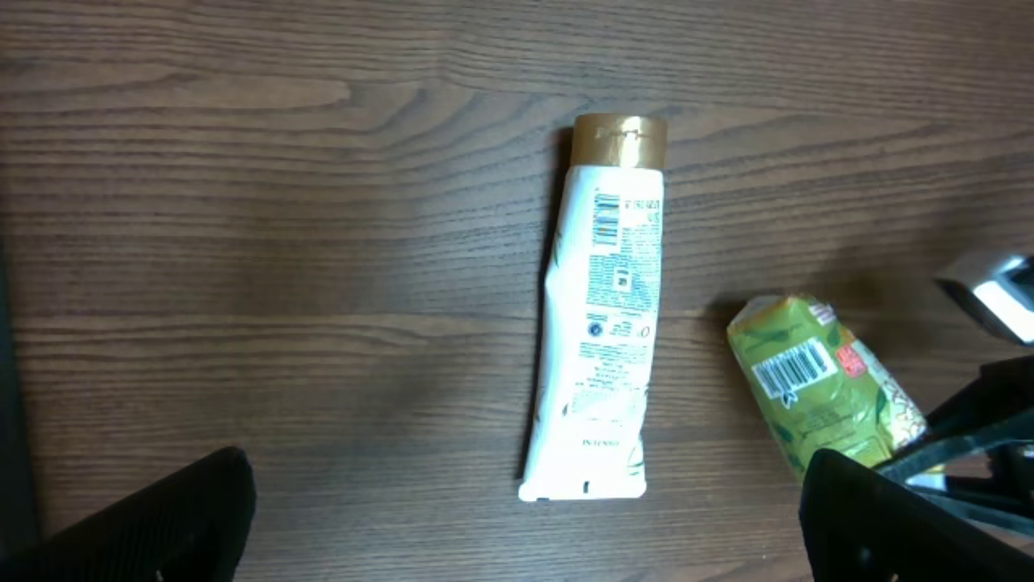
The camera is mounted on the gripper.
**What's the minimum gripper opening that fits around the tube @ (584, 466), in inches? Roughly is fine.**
2 in

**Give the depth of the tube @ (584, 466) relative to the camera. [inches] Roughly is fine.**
11 in

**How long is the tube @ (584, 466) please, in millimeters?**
204 mm

